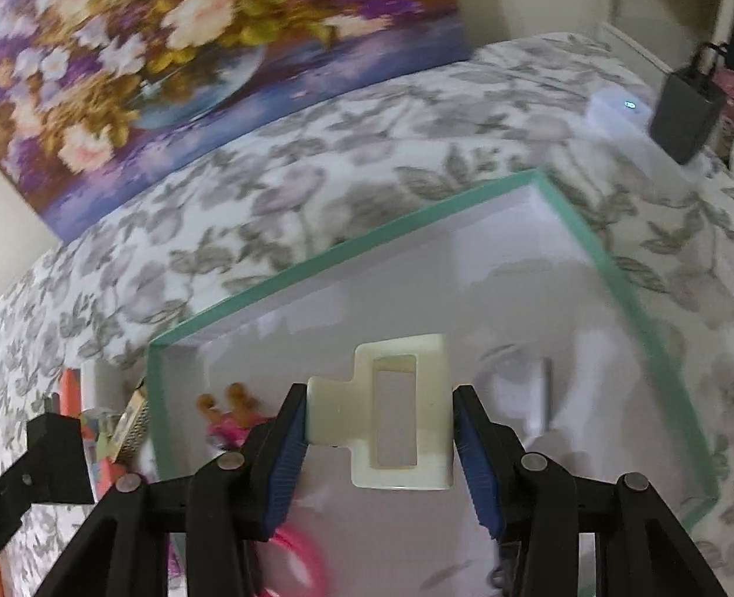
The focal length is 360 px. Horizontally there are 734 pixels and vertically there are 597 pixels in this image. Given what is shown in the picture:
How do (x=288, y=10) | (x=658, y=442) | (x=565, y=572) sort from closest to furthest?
(x=565, y=572) < (x=658, y=442) < (x=288, y=10)

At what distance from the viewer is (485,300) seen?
0.676 feet

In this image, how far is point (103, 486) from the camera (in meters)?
0.20

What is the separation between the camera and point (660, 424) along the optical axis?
5.73 inches

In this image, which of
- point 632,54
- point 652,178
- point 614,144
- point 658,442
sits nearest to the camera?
point 658,442

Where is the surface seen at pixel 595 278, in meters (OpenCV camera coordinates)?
(0.137, -0.012, 0.185)

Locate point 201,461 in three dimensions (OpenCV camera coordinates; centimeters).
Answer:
(-11.2, 11.0, 20.7)

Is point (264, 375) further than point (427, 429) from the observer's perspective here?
Yes

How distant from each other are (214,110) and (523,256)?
13.10 inches

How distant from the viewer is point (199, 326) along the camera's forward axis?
229 millimetres

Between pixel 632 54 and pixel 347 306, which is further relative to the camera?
pixel 632 54

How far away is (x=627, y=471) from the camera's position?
14.2cm

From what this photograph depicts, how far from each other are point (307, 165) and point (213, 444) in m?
0.23

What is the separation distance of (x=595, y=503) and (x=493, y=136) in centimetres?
27.7

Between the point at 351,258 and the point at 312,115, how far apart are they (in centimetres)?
20.2

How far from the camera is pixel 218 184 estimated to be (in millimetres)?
324

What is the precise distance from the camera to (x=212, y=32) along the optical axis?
0.25 m

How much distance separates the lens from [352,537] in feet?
0.55

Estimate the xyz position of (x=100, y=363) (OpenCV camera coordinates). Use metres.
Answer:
(-0.215, 0.052, 0.229)

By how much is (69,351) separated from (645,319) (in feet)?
1.66

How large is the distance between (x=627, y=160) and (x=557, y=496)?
0.28 metres

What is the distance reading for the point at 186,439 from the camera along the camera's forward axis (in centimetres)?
21.6

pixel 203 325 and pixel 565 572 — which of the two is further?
pixel 203 325
